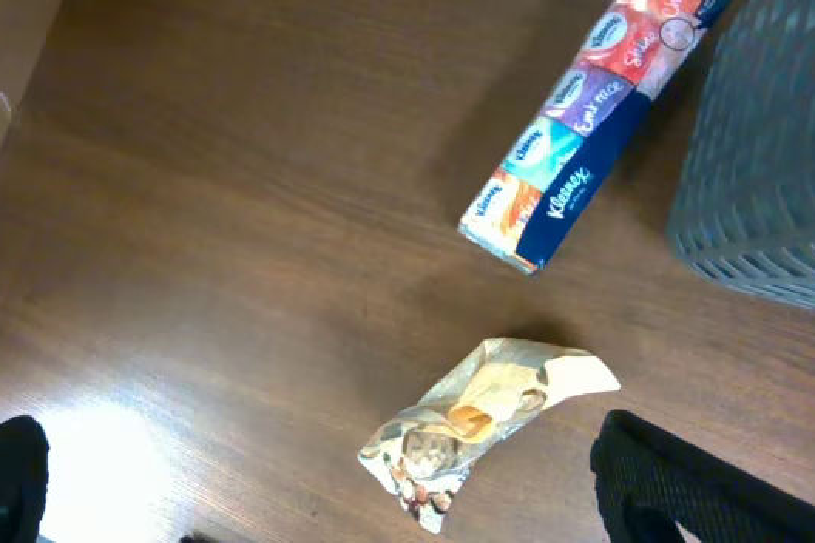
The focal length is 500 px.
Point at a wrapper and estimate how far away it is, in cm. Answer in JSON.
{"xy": [519, 375], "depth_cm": 36.5}
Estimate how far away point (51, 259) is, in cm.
52.0
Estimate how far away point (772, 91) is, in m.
0.273
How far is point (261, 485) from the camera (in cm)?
45.1
